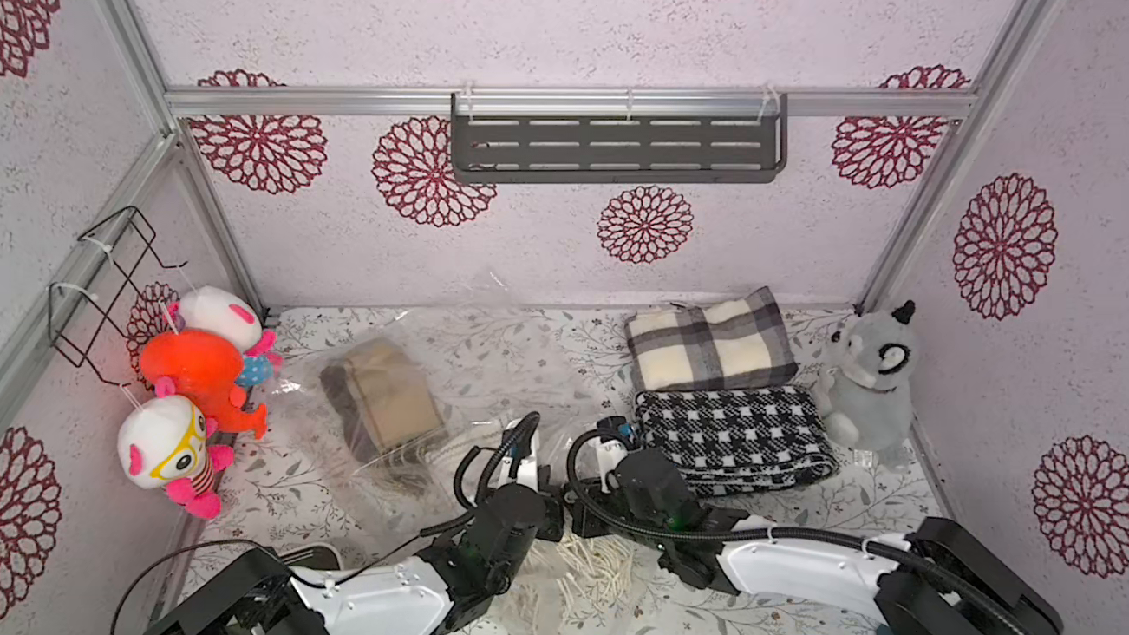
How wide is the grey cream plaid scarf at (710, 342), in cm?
17.3
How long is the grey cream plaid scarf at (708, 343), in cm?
27.2
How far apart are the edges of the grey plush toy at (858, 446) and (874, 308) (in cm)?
22.0
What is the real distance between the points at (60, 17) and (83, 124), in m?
0.117
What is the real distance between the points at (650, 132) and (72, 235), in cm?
77.2
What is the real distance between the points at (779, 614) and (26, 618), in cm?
91.3
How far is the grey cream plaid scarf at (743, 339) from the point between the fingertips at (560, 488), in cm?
43.8
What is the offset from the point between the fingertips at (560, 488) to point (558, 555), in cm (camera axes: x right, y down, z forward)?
-0.4, 7.7, -5.0
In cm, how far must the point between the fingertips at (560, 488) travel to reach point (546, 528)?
10.5
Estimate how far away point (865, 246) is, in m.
1.180
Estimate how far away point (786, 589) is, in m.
0.593
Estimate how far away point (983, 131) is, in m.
0.966
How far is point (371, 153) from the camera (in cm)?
102.5
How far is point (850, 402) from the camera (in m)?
0.978
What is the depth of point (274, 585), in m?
0.492
